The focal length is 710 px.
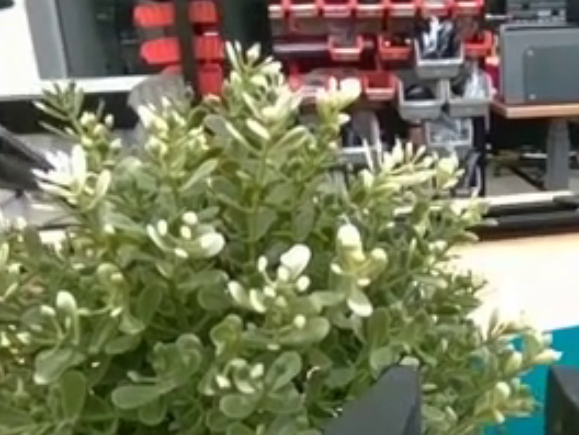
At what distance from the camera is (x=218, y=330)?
0.543 ft

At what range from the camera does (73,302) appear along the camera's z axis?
170 millimetres

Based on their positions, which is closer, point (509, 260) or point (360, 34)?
point (509, 260)

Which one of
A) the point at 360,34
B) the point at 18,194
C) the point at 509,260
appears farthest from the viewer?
the point at 360,34

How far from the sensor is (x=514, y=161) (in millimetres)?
2845

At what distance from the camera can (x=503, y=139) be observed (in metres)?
2.774

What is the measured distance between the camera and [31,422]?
0.553 ft

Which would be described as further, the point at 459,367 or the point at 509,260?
the point at 509,260

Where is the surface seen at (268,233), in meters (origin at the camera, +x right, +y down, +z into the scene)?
(-0.004, 0.004, 0.174)

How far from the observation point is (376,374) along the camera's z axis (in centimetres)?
16.8

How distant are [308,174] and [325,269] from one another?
0.077 ft

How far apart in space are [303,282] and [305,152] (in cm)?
3.4

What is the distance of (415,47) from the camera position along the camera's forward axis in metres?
2.067

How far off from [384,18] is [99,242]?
1.989 m

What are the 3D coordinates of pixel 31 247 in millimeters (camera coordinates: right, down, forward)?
(-60, 8, 182)

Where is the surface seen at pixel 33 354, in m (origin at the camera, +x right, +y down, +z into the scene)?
(-0.058, 0.032, 0.176)

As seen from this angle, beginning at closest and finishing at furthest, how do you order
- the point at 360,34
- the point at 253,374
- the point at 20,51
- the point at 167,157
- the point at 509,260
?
the point at 253,374, the point at 167,157, the point at 509,260, the point at 360,34, the point at 20,51

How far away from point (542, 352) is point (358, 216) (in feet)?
0.225

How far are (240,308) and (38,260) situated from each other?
0.049 m

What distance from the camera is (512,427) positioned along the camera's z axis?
0.367 meters

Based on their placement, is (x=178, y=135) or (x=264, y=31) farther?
(x=264, y=31)

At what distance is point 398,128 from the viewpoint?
2236 millimetres

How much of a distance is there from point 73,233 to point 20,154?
0.377 meters
